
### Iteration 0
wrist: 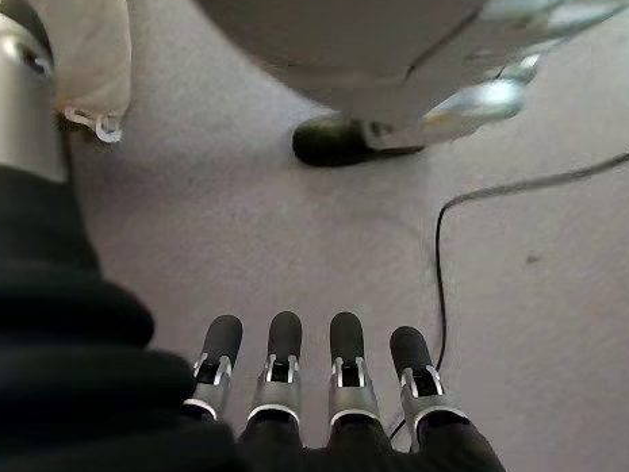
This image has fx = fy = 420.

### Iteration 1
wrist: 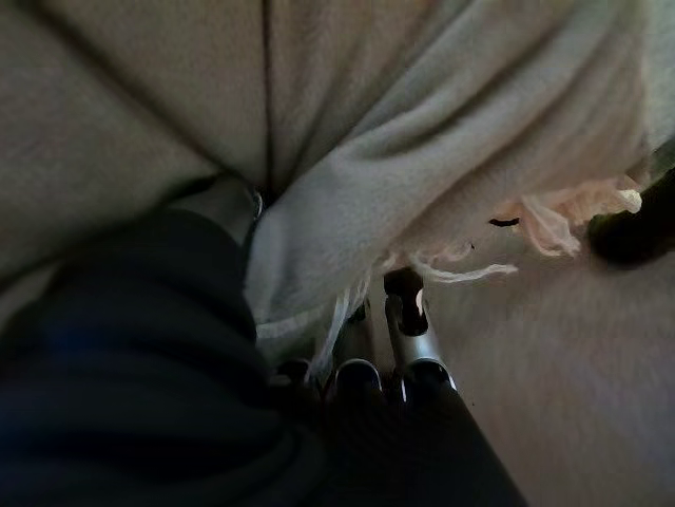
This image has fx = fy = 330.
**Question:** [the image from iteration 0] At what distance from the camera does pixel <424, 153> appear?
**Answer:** about 0.664 m

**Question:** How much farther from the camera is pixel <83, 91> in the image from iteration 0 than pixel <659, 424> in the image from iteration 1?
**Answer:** 0.207 m

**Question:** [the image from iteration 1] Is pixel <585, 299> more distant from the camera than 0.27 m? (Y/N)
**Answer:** Y

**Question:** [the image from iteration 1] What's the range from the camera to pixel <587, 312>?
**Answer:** about 0.389 m

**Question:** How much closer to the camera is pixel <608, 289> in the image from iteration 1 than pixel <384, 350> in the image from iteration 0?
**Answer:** 0.361 m

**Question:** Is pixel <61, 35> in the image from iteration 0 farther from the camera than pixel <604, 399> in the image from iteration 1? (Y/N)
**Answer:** Y

